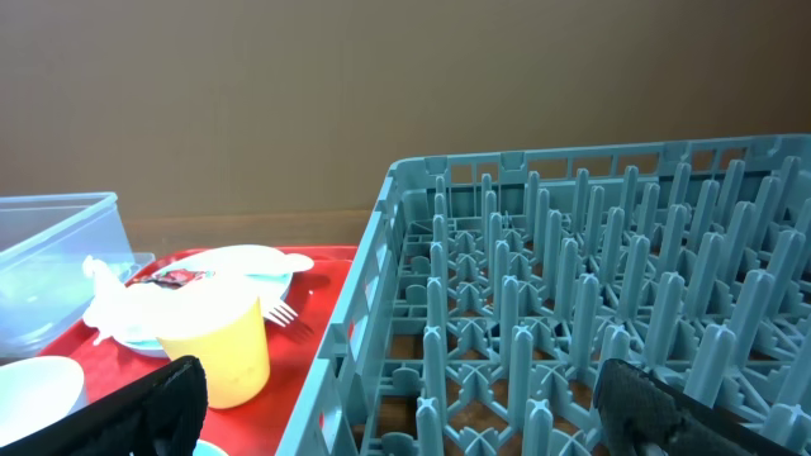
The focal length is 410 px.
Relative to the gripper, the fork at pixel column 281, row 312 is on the left.
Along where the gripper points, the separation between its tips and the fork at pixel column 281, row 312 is 24 cm.
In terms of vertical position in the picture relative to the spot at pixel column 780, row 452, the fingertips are further up.
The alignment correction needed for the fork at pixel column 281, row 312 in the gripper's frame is 11 cm to the left and 16 cm down.
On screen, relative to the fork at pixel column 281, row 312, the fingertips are lower.
